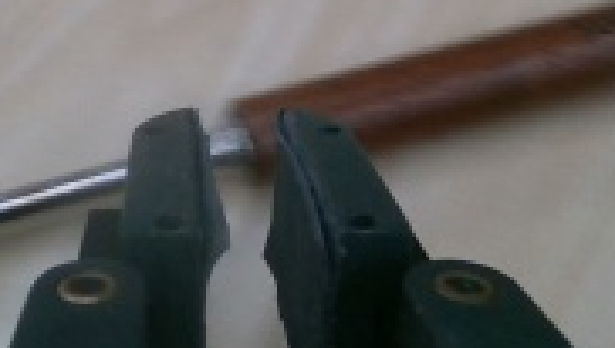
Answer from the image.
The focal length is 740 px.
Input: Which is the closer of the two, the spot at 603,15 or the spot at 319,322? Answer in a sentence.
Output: Looking at the spot at 603,15 and the spot at 319,322, the camera sits closer to the spot at 319,322.
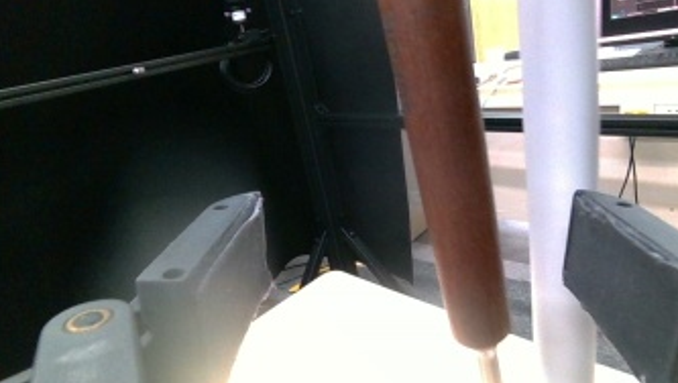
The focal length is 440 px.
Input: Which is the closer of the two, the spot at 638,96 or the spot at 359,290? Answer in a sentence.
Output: Looking at the spot at 638,96 and the spot at 359,290, the camera sits closer to the spot at 359,290.
